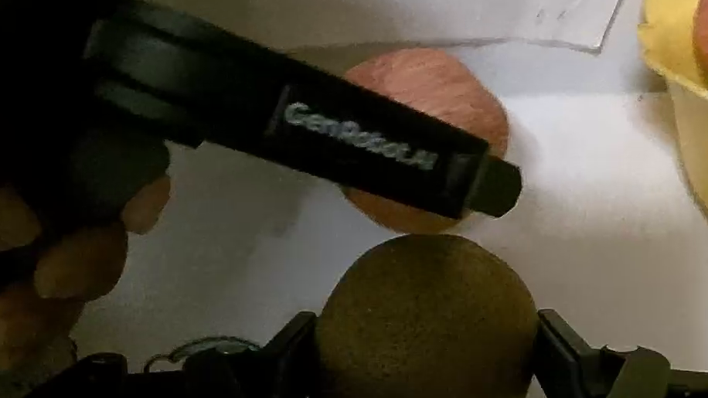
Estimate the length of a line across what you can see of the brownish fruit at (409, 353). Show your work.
True span ≈ 4.6 cm
Opposite edges: (316, 348), (529, 360)
Span in pixels = sqrt((529 - 316)^2 + (360 - 348)^2) = 213 px
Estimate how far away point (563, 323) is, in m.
0.122
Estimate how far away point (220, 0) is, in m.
0.222
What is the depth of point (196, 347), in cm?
18.1
